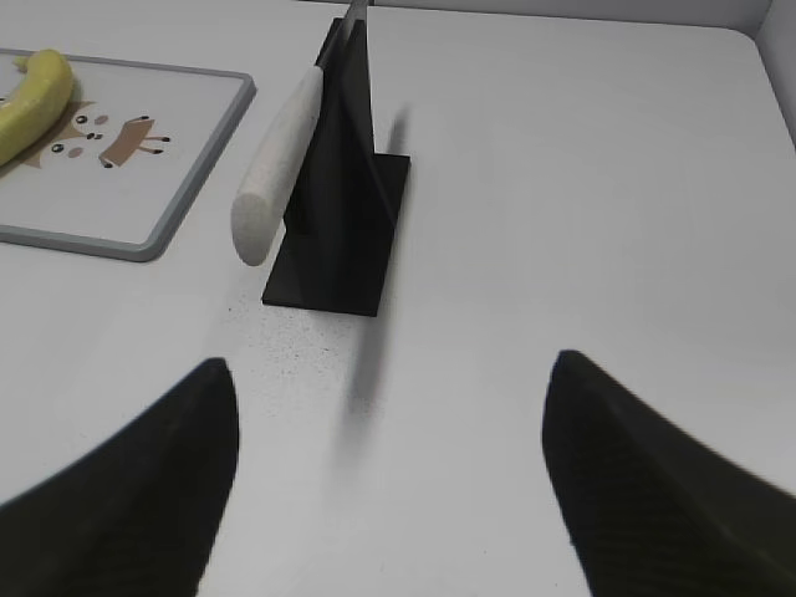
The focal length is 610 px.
width of the pale speckled knife handle at pixel (269, 180) in scene ... 0.8 inches
